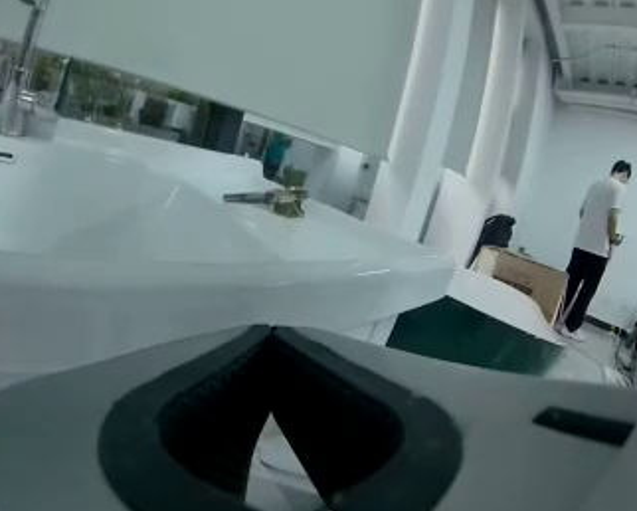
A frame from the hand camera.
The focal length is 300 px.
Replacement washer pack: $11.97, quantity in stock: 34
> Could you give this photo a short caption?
Gripper beside a white sink
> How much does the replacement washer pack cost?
The replacement washer pack costs $11.97.
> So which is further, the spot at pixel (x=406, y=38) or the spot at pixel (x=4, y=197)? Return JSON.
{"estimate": "spot at pixel (x=406, y=38)"}
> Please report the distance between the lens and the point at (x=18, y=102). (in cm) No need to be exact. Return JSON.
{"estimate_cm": 26}
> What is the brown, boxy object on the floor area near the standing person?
It looks like a cardboard box.
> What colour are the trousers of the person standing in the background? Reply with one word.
Black
